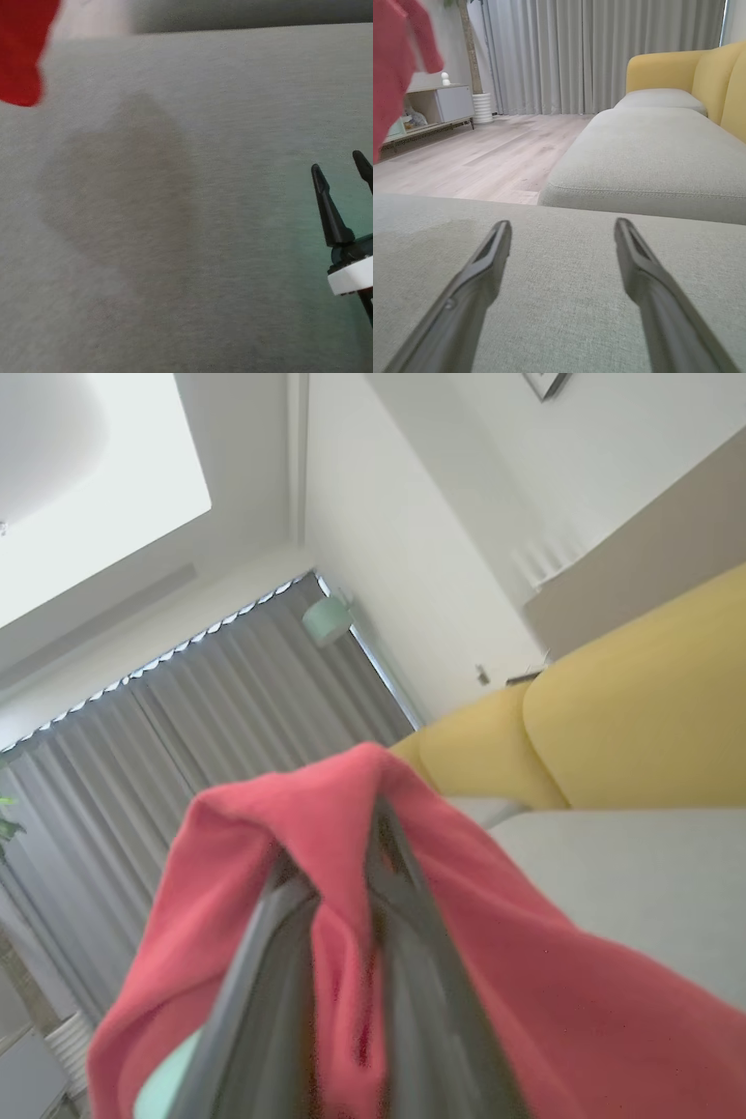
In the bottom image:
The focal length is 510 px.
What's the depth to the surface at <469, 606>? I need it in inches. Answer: The camera is 82.1 in from the surface at <469, 606>.
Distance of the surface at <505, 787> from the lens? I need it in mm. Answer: The depth is 1884 mm.
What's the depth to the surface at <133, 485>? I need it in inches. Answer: Roughly 93.4 in from the viewpoint.
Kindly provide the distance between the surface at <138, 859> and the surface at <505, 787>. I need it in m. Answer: My estimate is 2.589 m.
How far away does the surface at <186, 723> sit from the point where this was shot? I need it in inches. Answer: Maybe 136.8 in.
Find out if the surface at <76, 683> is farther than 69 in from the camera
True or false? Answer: true
